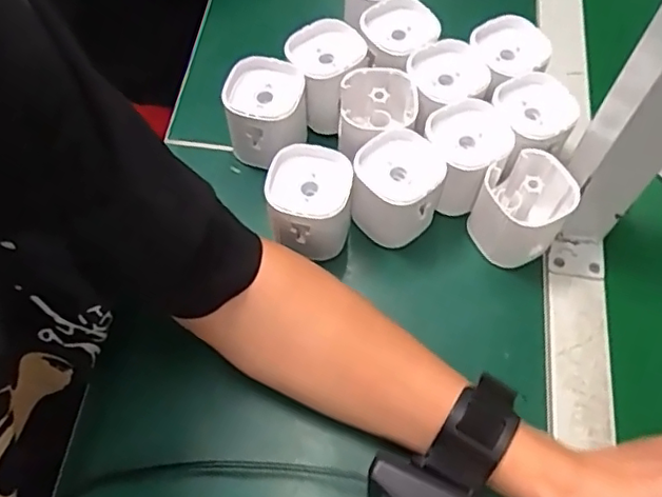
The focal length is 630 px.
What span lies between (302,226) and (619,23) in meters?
0.649

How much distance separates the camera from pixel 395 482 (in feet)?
1.121

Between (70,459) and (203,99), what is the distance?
0.350m

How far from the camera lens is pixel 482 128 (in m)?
0.438

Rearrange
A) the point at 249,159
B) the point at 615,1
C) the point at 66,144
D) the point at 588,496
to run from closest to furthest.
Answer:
the point at 66,144 → the point at 588,496 → the point at 249,159 → the point at 615,1

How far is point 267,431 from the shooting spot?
1.350 feet

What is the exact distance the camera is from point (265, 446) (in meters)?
0.407

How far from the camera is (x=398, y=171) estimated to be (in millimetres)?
425

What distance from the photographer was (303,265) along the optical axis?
38.2cm

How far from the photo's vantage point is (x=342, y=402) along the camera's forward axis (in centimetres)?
36.3

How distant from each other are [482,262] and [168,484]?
0.850 feet

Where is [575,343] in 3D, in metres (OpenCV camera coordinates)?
(0.166, 0.065, 0.425)

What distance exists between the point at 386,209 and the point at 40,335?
221mm

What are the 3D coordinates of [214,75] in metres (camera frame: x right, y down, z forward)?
(-0.112, -0.167, 0.602)

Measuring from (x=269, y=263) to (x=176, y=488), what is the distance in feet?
0.497

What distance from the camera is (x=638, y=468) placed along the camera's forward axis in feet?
1.102

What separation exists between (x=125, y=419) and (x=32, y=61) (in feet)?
0.790

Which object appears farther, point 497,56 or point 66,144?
point 497,56

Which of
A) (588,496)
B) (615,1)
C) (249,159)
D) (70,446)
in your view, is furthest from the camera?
(615,1)

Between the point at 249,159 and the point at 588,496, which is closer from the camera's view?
the point at 588,496

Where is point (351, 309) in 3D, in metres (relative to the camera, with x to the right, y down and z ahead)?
(0.012, 0.036, 0.374)

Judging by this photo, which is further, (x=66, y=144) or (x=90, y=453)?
(x=90, y=453)

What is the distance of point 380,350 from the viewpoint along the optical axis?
360mm
